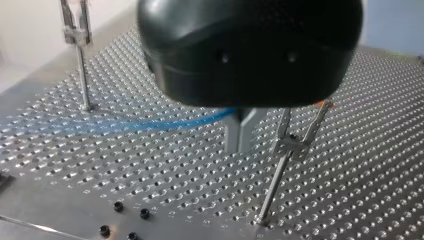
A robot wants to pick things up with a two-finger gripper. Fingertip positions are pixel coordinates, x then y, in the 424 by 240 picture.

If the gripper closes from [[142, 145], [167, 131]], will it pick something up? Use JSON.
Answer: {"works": false, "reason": "misses"}

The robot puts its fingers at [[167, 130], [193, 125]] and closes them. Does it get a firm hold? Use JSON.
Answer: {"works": false, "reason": "finger_hits_object"}

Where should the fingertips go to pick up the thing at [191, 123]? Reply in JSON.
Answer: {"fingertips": [[183, 120], [187, 133]]}

